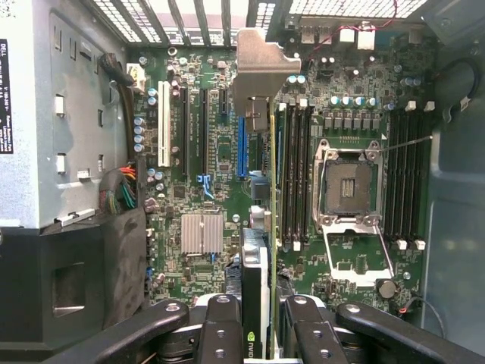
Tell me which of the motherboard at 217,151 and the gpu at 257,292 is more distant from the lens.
The motherboard is farther.

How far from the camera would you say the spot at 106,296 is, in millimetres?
Depth: 217 millimetres.

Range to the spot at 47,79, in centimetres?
Its depth is about 18.3 centimetres.

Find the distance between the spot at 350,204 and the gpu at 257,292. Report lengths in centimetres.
approx 23.0 centimetres

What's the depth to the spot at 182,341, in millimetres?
The depth is 94 millimetres.

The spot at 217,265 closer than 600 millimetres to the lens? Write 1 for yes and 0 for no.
1

